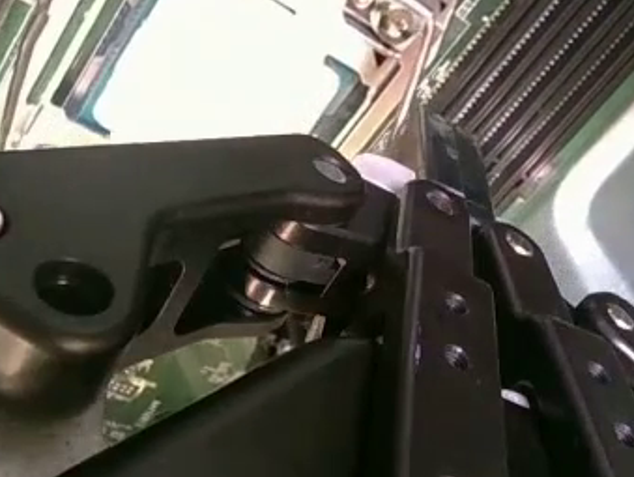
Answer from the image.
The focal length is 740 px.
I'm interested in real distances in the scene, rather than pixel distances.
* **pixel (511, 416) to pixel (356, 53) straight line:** 9.4 cm
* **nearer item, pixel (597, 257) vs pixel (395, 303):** pixel (395, 303)
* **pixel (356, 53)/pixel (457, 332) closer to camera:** pixel (457, 332)
